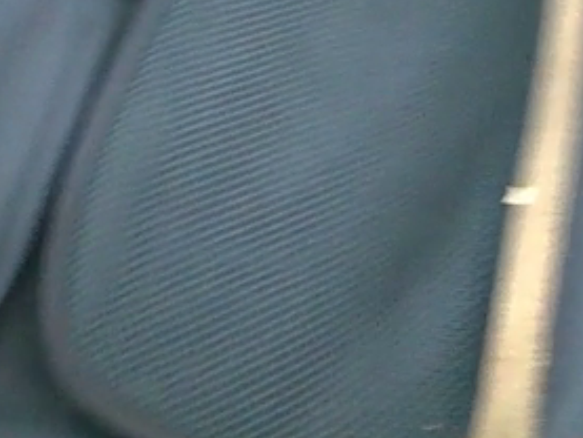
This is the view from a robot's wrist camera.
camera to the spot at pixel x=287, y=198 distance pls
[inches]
~7.3 inches.

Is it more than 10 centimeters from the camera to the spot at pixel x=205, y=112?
Yes.

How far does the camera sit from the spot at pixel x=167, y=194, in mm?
~175 millimeters.

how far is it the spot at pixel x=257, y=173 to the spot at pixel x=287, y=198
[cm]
~0.9 centimeters.

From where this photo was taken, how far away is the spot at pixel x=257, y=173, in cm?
~18.4 centimeters.

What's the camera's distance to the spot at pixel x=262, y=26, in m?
~0.198 meters.

